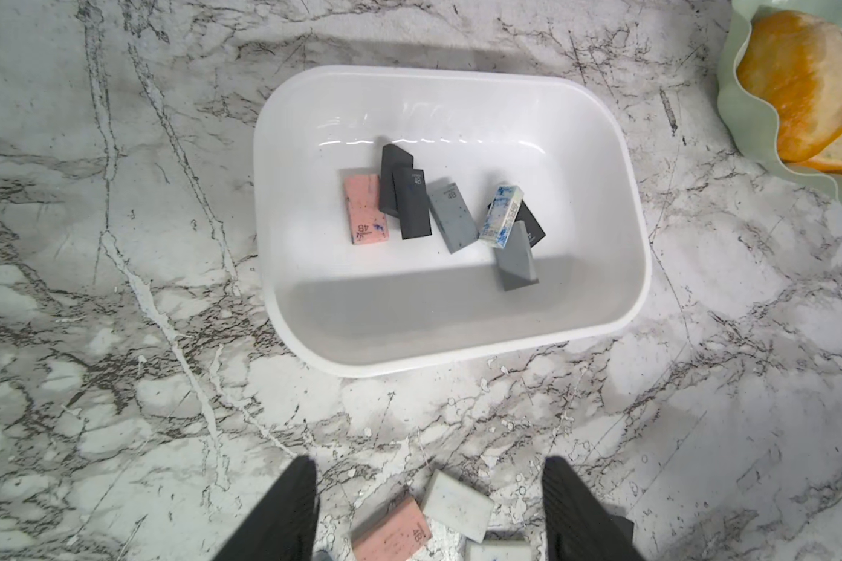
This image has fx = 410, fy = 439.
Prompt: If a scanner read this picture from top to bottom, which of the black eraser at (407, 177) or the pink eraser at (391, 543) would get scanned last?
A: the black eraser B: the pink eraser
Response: B

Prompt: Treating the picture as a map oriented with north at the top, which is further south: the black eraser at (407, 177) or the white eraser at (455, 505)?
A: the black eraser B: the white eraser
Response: B

